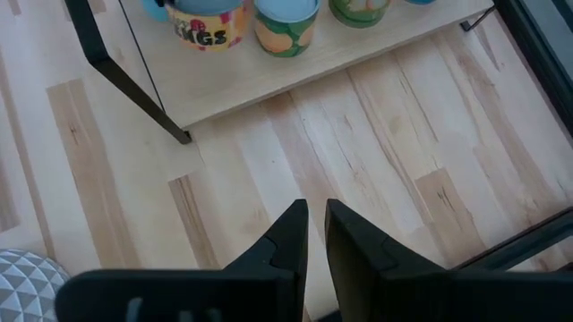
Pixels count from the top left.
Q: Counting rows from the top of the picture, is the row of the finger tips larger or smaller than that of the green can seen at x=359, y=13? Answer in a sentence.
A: The row number is larger for the finger tips.
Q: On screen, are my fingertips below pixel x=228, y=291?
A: No.
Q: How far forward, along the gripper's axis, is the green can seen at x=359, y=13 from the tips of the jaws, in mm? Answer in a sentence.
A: The forward distance from the fingertips along the gripper's axis to the green can seen at x=359, y=13 is 248 mm.
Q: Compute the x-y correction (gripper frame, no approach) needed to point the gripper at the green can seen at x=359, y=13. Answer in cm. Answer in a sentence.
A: The sideways and vertical offset from the gripper's axis to the green can seen at x=359, y=13 is 6.2 cm right and 9.6 cm up.
